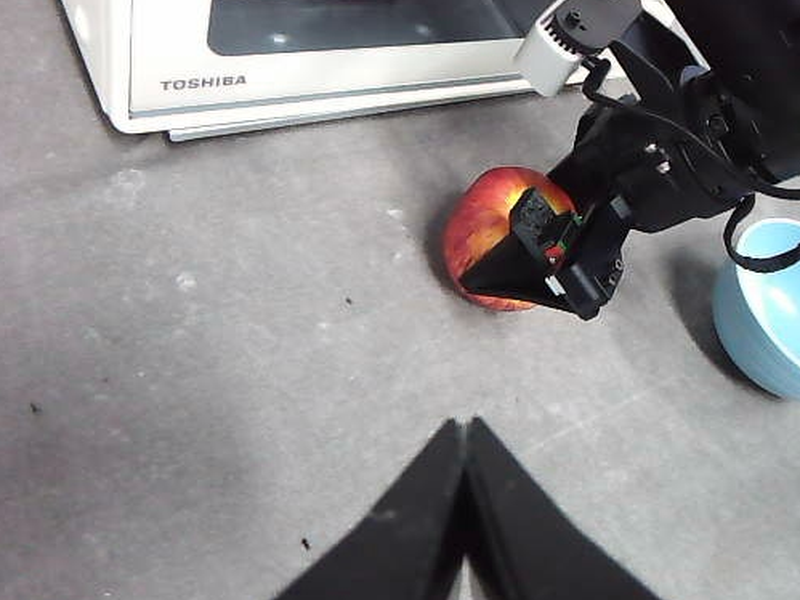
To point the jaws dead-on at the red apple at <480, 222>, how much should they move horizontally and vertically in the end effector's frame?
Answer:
0.006 m right, 0.040 m down.
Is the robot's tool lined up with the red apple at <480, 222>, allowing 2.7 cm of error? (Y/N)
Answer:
N.
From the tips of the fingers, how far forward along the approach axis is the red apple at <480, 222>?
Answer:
0.252 m.
